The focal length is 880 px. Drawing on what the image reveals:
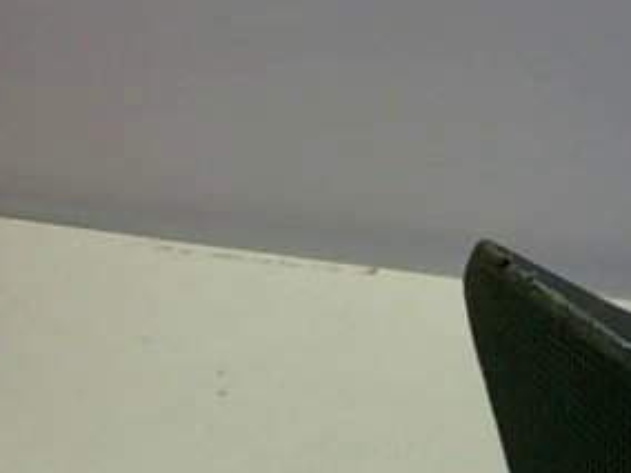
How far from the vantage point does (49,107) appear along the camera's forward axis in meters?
0.981

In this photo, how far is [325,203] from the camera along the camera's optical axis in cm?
94.5

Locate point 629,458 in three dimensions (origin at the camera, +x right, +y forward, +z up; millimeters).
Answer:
(32, 97, -23)

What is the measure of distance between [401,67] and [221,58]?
185 millimetres

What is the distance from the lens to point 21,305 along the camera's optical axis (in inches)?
35.67

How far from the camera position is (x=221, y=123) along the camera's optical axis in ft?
3.036

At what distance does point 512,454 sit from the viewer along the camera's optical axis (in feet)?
0.441

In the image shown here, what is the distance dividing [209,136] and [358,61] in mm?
196

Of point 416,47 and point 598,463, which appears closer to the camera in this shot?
point 598,463

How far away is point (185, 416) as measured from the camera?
0.766m

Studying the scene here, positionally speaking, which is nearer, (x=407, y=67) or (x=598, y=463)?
(x=598, y=463)

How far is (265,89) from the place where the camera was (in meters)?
0.885

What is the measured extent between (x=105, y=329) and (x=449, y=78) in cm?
41.3

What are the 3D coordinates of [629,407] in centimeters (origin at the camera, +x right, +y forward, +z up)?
(3.2, 9.7, -1.7)

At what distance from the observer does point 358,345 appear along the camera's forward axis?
2.719 feet

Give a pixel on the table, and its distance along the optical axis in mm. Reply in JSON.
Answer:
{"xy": [207, 367], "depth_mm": 816}

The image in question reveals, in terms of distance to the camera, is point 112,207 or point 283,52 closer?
point 283,52

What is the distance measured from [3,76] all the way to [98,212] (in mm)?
200
